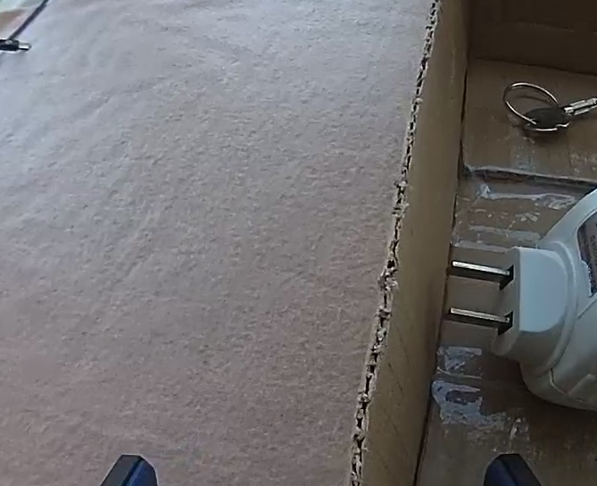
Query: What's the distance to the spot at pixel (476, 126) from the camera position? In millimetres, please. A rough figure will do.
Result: 208 millimeters
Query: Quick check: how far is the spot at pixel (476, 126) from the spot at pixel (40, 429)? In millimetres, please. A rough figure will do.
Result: 196 millimeters
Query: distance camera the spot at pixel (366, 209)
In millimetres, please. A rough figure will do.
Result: 198 millimeters
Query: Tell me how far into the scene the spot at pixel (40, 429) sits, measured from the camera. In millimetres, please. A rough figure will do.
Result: 166 millimeters
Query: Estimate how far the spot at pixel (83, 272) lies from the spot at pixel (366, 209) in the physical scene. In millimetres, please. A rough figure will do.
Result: 111 millimeters
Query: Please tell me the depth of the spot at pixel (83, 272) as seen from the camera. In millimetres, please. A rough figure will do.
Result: 204 millimeters
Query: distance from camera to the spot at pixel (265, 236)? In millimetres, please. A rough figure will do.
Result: 198 millimeters
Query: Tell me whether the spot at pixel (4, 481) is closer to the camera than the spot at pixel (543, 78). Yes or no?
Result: yes
